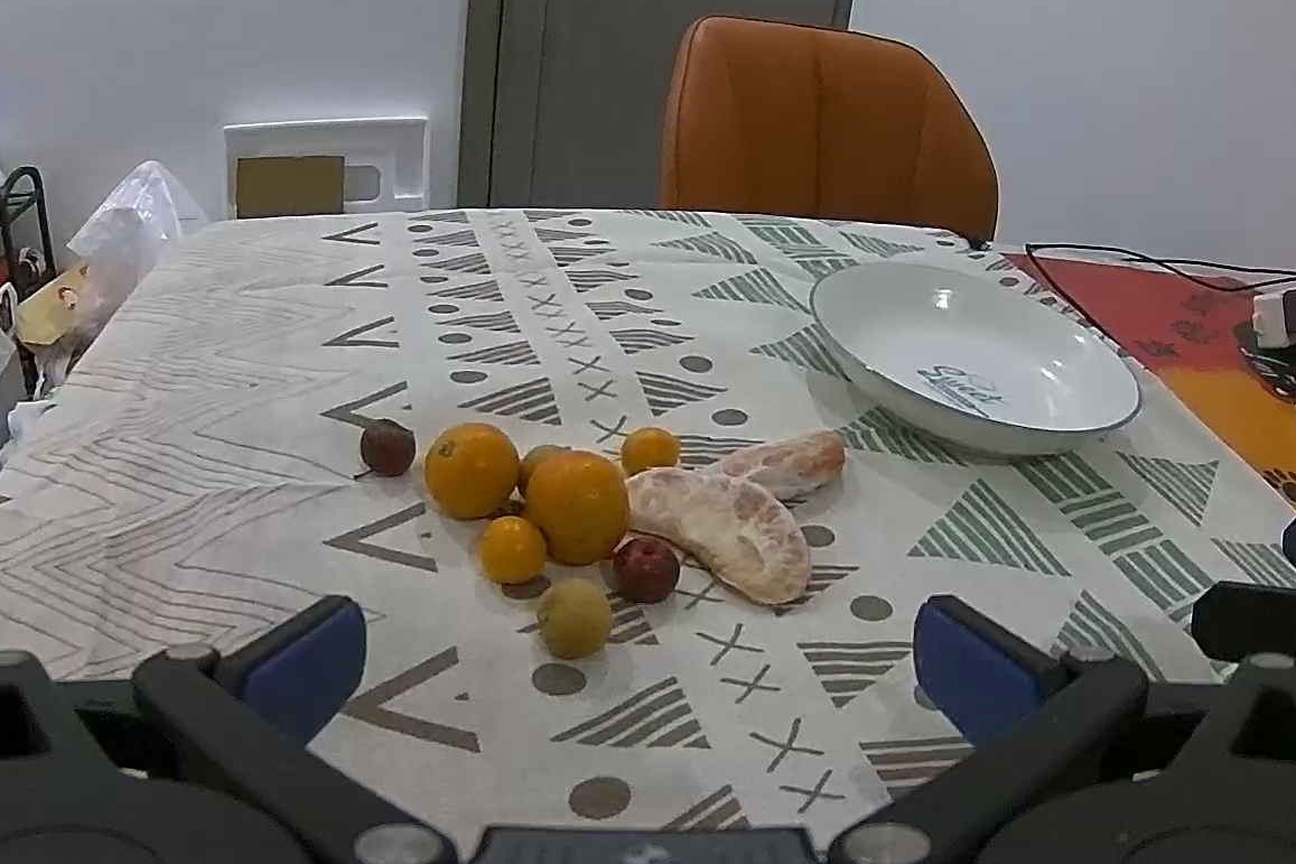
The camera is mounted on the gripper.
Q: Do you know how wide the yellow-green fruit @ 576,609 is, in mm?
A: About 25 mm.
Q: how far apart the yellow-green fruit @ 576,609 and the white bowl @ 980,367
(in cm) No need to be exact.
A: About 34 cm.
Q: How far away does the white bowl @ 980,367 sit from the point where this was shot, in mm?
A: About 496 mm.
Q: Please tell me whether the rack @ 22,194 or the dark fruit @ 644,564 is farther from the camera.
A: The rack.
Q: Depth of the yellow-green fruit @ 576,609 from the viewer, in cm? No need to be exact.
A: About 27 cm.
